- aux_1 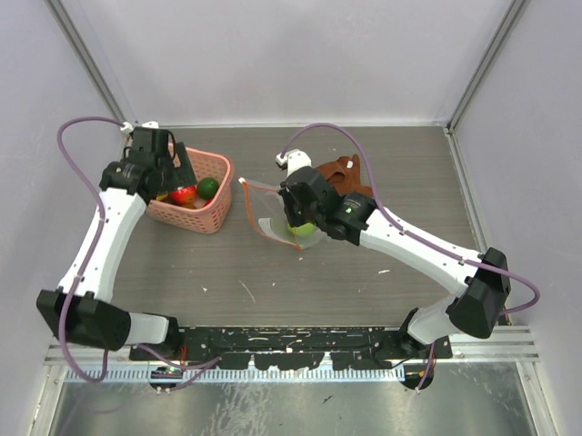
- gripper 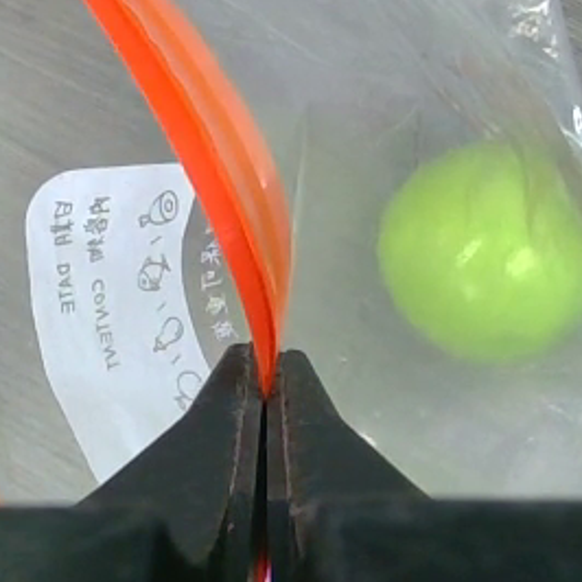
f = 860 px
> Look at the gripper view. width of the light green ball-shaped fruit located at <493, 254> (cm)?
8.0
